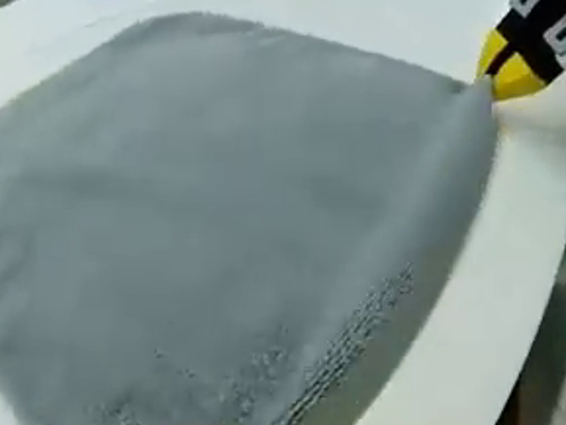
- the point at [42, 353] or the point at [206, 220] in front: the point at [42, 353]
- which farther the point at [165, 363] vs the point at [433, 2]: the point at [433, 2]
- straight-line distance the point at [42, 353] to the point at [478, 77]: 317 mm
